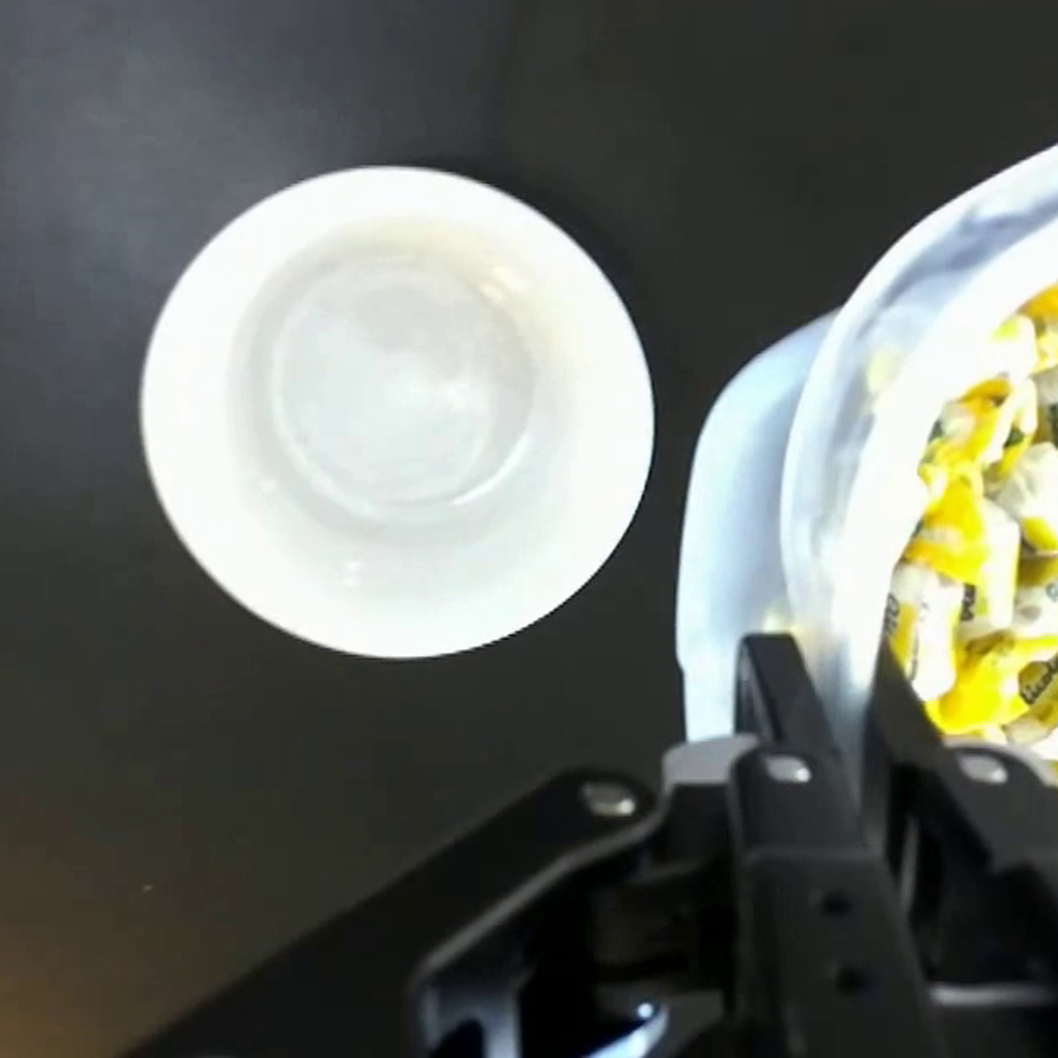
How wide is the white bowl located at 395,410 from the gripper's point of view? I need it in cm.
16.3 centimeters.
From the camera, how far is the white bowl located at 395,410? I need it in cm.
47.2 centimeters.
